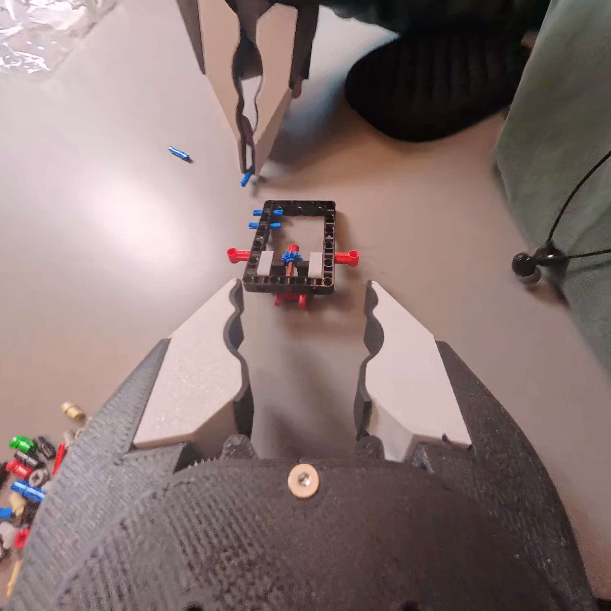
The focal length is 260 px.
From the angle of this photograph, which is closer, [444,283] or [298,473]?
[298,473]

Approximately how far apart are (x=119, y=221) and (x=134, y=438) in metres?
0.216

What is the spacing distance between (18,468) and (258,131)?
259 millimetres

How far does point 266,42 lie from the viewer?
17.2 centimetres

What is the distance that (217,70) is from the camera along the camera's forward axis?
178mm

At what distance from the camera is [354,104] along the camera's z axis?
24.9cm

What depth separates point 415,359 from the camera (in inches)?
3.28

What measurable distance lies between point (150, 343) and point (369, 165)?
223 mm

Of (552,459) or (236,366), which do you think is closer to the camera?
(236,366)

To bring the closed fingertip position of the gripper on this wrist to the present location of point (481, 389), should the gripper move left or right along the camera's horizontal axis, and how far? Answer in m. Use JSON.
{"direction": "right", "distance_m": 0.050}

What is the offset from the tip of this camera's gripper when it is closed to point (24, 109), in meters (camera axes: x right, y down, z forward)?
(-0.306, -0.198, 0.126)

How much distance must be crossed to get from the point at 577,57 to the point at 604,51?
0.016m

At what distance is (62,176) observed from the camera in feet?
0.775

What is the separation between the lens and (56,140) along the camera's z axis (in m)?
0.257

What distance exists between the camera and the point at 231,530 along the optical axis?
0.044 m

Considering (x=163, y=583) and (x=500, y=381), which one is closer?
(x=163, y=583)

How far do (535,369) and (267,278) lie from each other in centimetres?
17.0

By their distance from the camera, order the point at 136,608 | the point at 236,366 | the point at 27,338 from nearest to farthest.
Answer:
the point at 136,608
the point at 236,366
the point at 27,338

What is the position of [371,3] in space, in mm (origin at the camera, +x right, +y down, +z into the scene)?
(59, -270, 229)

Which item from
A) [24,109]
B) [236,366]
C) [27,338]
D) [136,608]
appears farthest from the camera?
[24,109]

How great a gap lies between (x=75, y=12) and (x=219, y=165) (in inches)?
13.54

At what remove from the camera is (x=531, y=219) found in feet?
0.588

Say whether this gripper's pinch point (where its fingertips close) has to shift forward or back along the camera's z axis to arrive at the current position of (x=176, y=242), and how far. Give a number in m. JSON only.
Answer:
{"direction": "forward", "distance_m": 0.050}

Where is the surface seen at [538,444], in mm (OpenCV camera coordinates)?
(127, 75, 139)

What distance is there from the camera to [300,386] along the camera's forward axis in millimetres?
157

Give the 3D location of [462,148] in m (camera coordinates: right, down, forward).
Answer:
(0.138, -0.139, 0.226)

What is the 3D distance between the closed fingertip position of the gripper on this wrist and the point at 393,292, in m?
0.066
